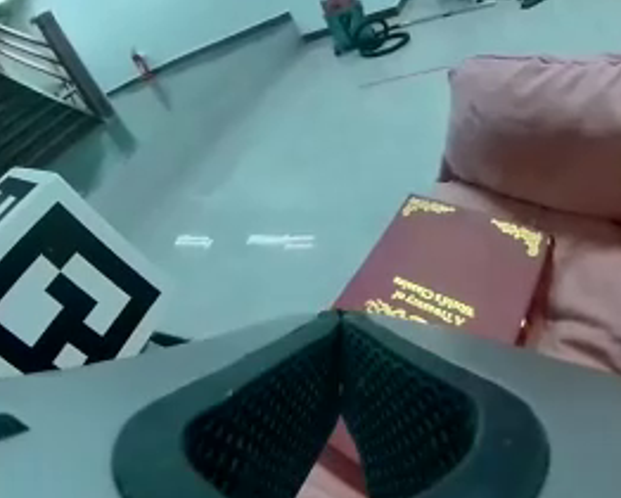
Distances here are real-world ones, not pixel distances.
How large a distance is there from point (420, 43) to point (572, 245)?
2.047 m

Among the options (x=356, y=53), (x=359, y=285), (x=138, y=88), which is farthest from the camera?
(x=138, y=88)

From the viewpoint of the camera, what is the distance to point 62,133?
3.102 meters

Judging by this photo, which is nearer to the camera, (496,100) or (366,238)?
(496,100)

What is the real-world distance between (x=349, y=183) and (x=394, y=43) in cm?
138.6

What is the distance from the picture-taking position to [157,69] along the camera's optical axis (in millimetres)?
3899

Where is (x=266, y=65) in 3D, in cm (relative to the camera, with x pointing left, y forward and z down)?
(39.5, 269.9, -150.1)

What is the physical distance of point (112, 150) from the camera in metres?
2.826

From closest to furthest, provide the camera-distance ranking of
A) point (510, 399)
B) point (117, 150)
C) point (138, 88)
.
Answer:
1. point (510, 399)
2. point (117, 150)
3. point (138, 88)

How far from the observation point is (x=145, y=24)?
3.438m

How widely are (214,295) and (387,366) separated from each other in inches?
47.45

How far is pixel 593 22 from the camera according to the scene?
124.1 cm

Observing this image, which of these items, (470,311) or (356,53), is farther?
(356,53)

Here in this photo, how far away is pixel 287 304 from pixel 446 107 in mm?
1014

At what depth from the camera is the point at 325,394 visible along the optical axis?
0.364ft

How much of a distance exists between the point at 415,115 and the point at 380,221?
2.012ft

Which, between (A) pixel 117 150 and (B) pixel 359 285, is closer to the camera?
(B) pixel 359 285

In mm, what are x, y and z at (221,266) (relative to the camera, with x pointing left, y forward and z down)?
(322, 1327, 70)

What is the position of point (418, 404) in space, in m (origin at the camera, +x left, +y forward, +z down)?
(-0.025, 0.085, 0.038)

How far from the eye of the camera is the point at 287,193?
1.451 meters

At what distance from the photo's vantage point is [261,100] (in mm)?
2296

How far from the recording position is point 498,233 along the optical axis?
1.112ft

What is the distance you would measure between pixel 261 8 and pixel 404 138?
2.529 meters
